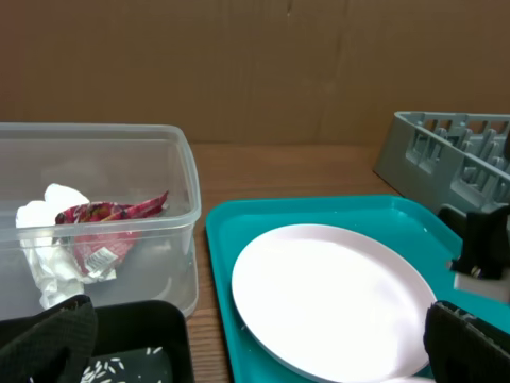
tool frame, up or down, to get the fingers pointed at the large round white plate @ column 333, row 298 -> down
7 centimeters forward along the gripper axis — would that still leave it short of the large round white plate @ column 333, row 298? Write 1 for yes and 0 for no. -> 1
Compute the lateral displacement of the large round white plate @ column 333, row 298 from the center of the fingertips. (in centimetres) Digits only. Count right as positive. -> 6.6
